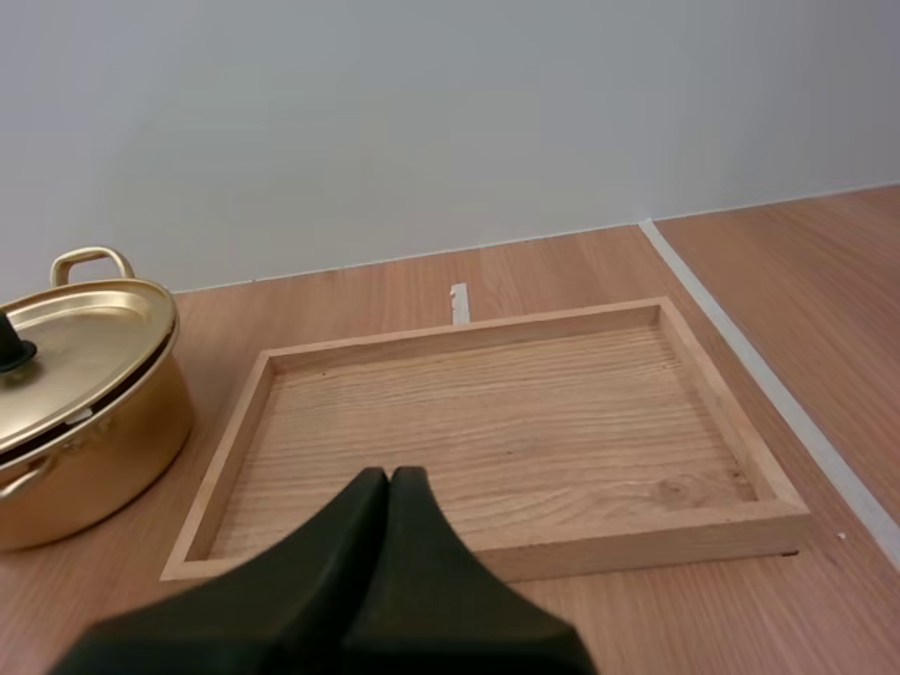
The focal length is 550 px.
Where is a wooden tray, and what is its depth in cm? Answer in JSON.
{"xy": [492, 550], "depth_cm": 21.5}
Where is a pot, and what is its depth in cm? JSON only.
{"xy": [78, 408], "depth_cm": 24.6}
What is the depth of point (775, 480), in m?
0.22
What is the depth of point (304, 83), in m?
0.39
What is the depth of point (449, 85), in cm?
39.7
